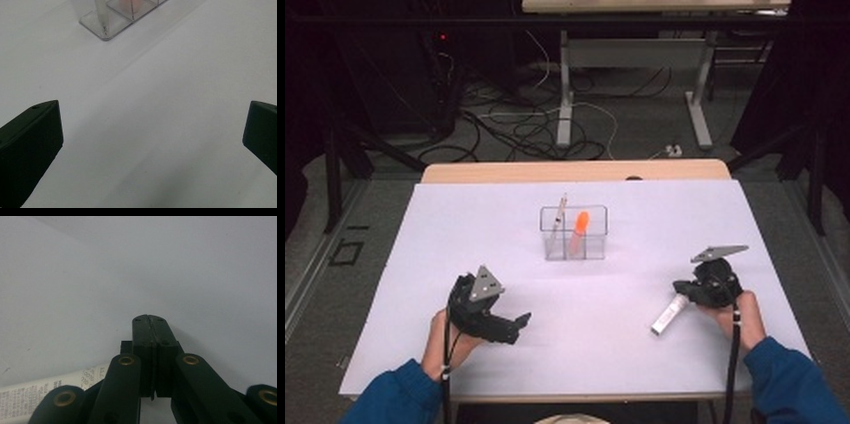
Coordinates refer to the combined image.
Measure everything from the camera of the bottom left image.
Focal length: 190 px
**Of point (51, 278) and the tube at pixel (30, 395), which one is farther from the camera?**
point (51, 278)

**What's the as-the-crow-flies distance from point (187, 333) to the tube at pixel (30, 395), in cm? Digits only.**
10.3

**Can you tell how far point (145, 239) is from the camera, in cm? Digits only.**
15.5

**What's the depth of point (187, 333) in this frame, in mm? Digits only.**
121

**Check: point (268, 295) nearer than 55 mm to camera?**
no

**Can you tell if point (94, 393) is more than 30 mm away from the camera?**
yes

